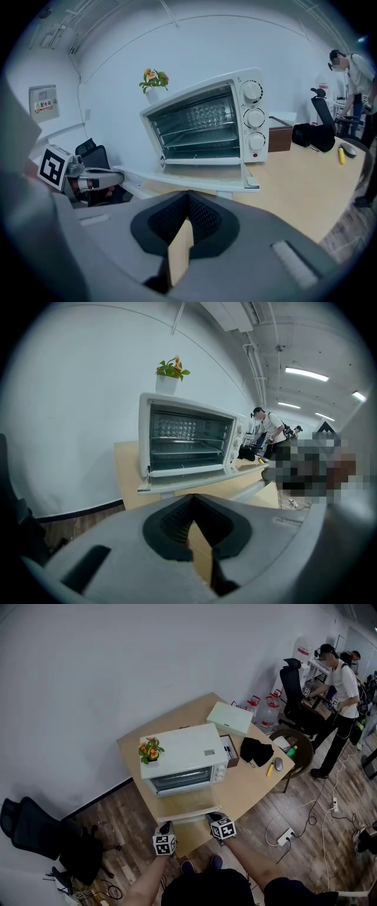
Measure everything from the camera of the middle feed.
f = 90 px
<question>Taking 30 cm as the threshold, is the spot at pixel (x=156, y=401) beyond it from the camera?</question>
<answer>No.</answer>
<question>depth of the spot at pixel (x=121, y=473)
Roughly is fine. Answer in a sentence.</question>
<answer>The depth is 30 cm.</answer>
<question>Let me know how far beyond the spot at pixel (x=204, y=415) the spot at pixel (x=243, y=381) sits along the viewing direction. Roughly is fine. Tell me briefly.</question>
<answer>About 178 cm.</answer>
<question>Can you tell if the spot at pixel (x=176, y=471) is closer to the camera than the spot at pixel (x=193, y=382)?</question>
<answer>Yes.</answer>
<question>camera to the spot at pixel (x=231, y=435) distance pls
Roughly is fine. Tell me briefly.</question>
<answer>Estimated at 36 cm.</answer>
